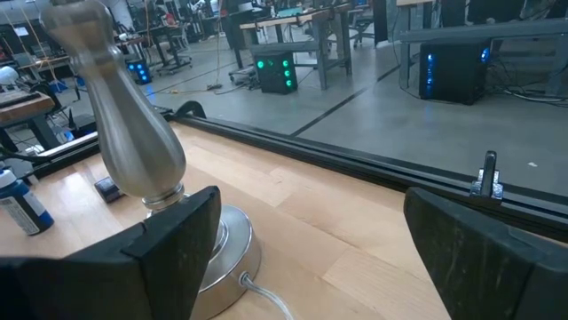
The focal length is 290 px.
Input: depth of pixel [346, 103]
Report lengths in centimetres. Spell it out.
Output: Two hundred forty-eight centimetres.
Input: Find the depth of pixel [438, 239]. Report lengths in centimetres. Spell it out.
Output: Eight centimetres.
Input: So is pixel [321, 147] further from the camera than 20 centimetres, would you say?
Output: Yes.
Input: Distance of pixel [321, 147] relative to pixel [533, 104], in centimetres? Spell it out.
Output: Two hundred twenty-two centimetres.
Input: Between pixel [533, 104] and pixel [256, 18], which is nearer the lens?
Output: Pixel [533, 104].
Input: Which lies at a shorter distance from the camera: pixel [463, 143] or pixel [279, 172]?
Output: Pixel [279, 172].
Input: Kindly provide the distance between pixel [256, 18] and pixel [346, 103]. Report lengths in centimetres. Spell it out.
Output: One hundred thirty-three centimetres.
